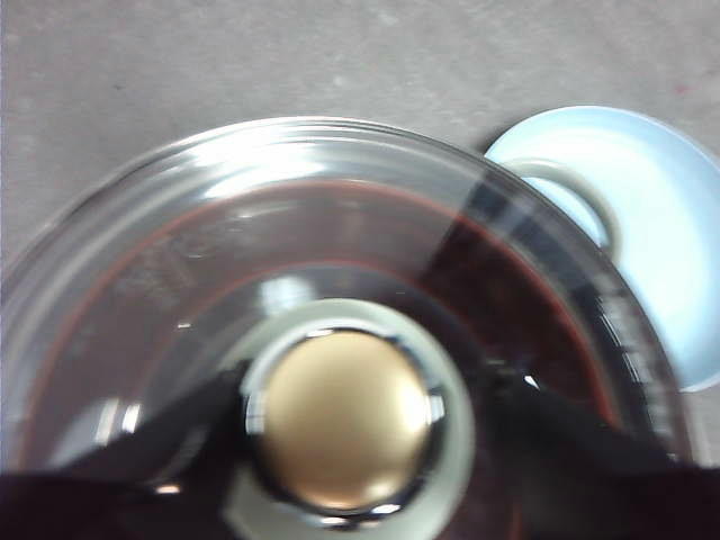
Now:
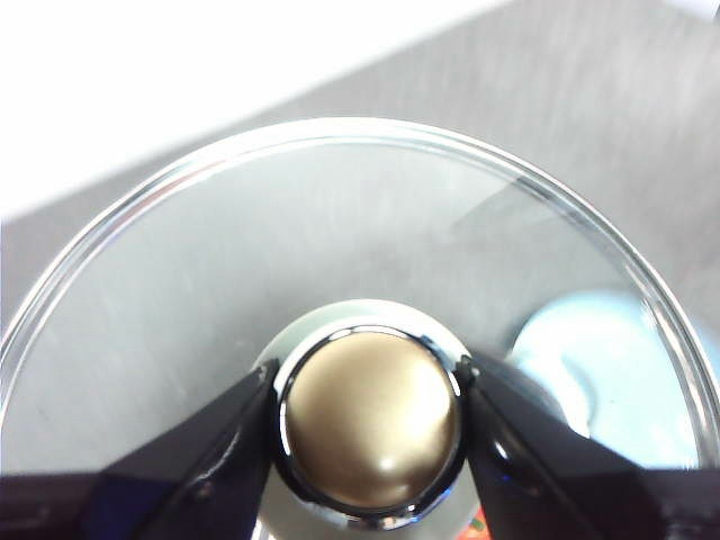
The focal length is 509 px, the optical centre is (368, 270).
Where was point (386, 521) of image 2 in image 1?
moved
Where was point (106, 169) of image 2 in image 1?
out of view
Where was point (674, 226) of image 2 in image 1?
[679, 22]
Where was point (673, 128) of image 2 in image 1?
out of view
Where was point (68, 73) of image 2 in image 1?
out of view
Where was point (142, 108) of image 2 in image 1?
out of view
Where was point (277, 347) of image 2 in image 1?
moved
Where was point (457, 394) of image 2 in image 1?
on the gripper
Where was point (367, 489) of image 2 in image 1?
moved
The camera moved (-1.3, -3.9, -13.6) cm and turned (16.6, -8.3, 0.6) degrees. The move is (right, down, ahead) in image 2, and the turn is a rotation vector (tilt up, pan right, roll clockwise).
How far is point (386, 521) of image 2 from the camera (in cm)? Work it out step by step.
In image 1: it moved, so can't triangulate
Estimated depth ≈ 9.8 cm
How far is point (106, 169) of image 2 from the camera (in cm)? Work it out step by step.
In image 1: out of view, so can't triangulate
Estimated depth ≈ 66.8 cm
